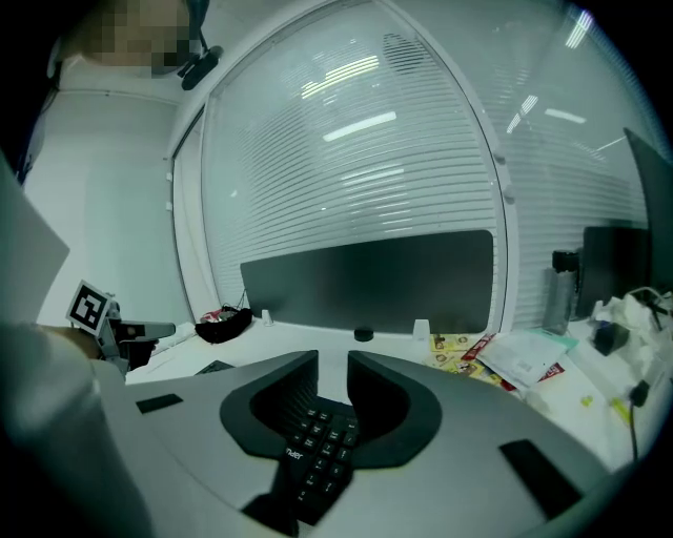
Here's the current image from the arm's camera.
In the real scene, the point at column 250, row 183 and the point at column 309, row 323 are separated by 23.5 inches, point to point.
Between the point at column 405, row 226 and the point at column 303, row 284, the one lying at greater depth is the point at column 303, row 284.
Measured from the camera, the point at column 350, row 198 is 16.2 inches away.
Going straight from the point at column 303, row 284 to the point at column 405, row 226 covers 12.8 inches.
